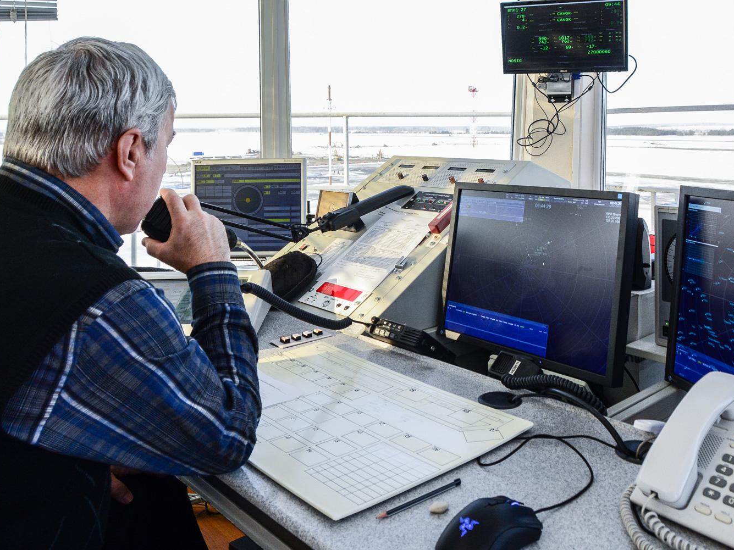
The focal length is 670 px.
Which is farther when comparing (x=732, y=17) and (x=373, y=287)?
(x=732, y=17)

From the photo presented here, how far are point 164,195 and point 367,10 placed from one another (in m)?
3.75

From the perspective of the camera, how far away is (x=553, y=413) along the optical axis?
119 cm

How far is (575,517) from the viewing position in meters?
0.86

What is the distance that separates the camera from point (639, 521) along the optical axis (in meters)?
0.83

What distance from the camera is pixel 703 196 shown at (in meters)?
1.07

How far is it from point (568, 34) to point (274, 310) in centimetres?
227

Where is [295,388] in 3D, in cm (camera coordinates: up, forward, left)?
(-22, 129, 14)

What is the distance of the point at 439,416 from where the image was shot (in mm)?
1162

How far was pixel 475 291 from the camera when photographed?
1482mm

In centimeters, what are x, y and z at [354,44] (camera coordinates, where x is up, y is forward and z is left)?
(157, 454, 8)

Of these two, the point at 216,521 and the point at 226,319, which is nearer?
the point at 226,319

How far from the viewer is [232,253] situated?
2.39 meters

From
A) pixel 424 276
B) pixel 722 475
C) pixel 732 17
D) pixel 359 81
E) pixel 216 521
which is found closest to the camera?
pixel 722 475

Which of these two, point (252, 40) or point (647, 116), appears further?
point (647, 116)

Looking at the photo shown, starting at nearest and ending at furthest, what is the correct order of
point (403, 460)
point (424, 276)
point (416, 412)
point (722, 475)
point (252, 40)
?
point (722, 475) → point (403, 460) → point (416, 412) → point (424, 276) → point (252, 40)

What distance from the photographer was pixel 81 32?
2886mm

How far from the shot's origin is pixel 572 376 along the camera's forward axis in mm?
1280

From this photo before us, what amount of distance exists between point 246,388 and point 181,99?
2535 millimetres

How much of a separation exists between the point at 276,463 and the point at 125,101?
0.57 metres

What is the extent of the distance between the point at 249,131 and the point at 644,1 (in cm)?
219

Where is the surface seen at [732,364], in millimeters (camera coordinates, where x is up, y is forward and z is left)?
(-139, 1026, -569)

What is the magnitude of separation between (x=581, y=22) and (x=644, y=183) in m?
1.50
